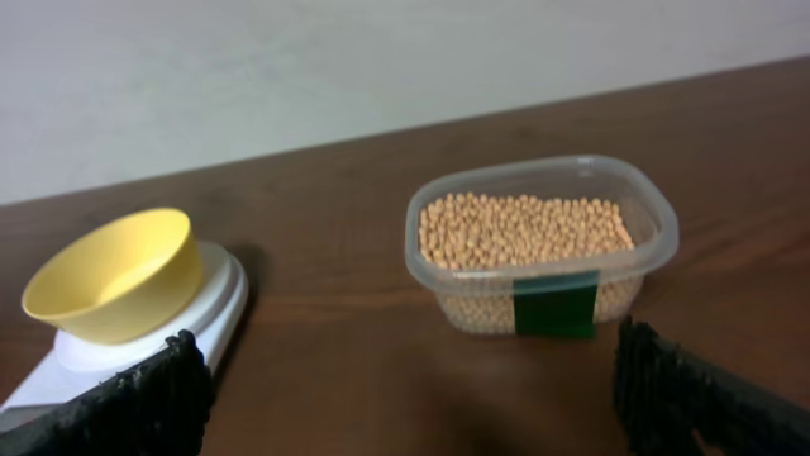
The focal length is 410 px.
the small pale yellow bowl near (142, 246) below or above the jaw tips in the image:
above
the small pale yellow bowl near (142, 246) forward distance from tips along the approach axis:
23.9 centimeters
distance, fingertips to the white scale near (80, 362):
31.6 centimeters
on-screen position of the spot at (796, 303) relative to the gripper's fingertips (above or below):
above
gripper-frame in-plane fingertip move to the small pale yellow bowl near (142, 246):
22.5 centimeters to the left / 9.1 centimeters down
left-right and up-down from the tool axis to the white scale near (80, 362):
23.5 centimeters to the left / 14.3 centimeters down
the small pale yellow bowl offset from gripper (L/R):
22.5 centimeters to the left
